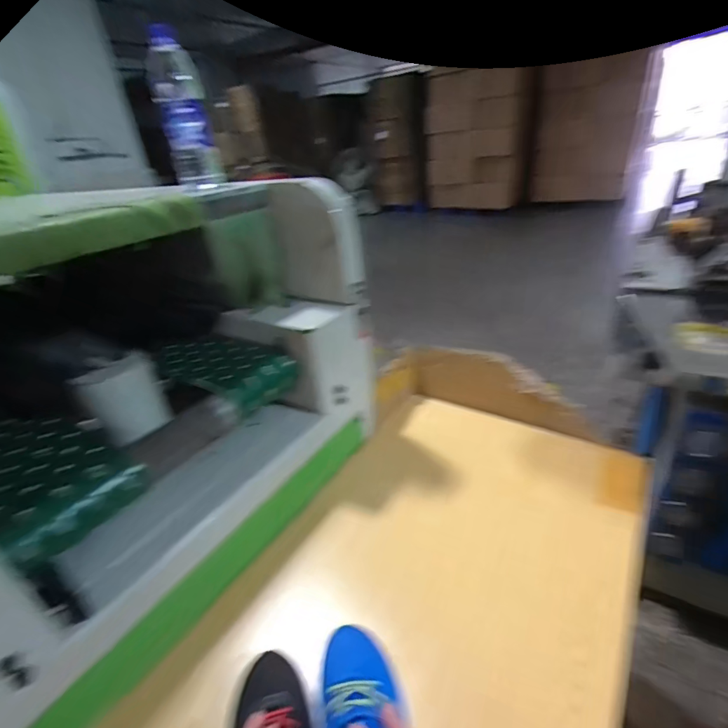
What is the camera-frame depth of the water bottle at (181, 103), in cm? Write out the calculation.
Edges: (158, 23), (204, 184)
Physical size across the line of sight: about 27.0 cm
Size in the image = sqrt((204 - 158)^2 + (184 - 23)^2) = 167 px
Focal length: about 410 px
Depth = focal length * physical size / size in the image = 410 * 27.0 / 167 = 66.3 cm
